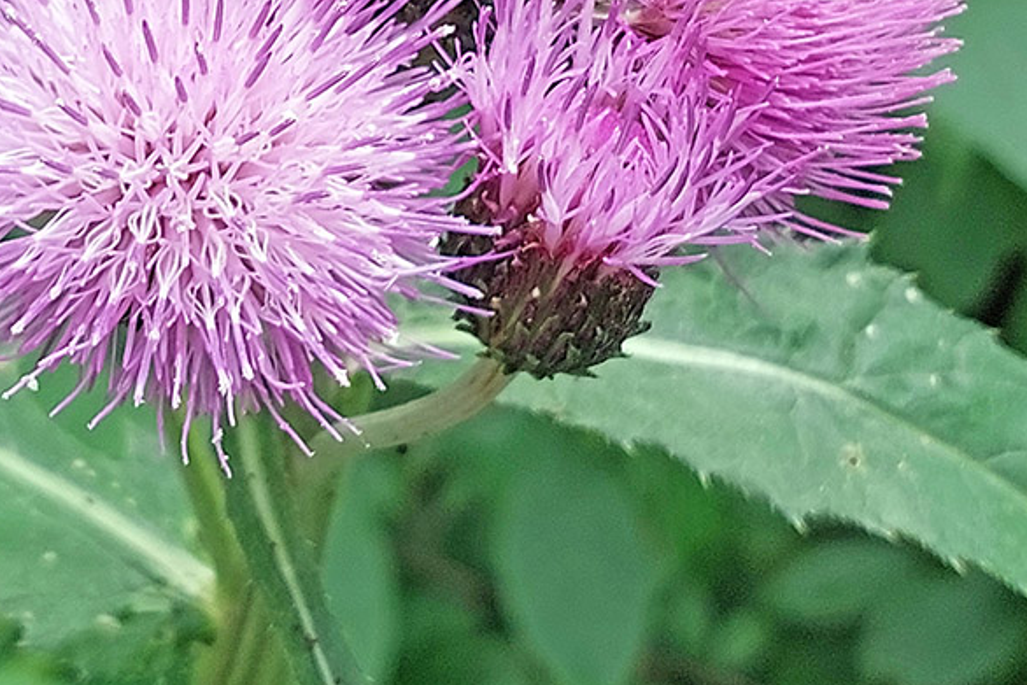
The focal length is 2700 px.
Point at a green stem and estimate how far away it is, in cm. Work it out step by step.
Pixel: (423, 412)
Edge pixels: (314, 463), (510, 372)
Span in the image = sqrt((510 - 314)**2 + (463 - 372)**2) = 216 px
Actual span ~ 1.4 cm
Depth = focal length * actual span / span in the image = 2700 * 1.4 / 216 = 17.5 cm
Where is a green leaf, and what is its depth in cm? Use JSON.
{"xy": [573, 564], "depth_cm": 28.0}
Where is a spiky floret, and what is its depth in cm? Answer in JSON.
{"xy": [172, 141], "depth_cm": 16.7}
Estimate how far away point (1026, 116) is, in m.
0.26
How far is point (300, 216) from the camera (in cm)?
16.6
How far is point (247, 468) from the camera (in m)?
0.17
